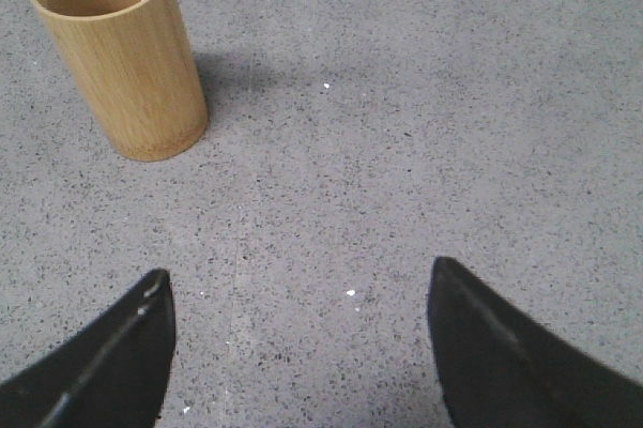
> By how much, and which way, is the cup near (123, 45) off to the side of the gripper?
10.3 cm left
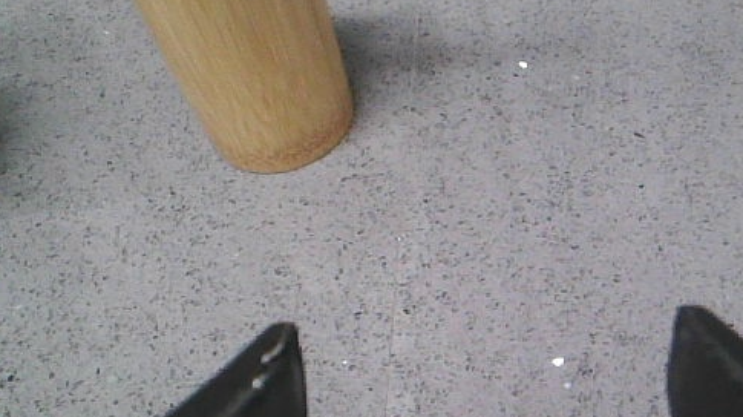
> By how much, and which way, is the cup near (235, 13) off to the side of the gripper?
10.3 cm left
